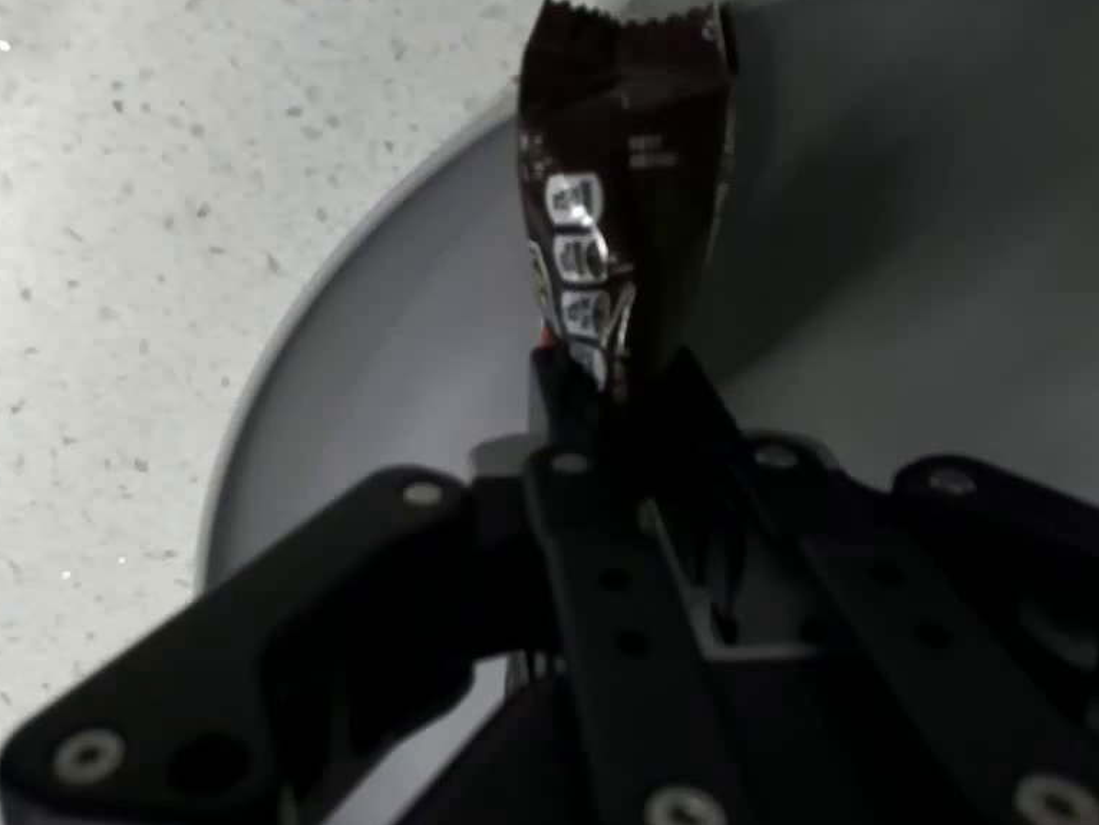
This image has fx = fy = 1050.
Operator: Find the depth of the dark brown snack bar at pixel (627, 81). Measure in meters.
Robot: 0.140 meters
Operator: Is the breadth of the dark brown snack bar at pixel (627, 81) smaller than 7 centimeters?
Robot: yes
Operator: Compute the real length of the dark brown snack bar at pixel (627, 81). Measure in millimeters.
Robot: 52 millimeters
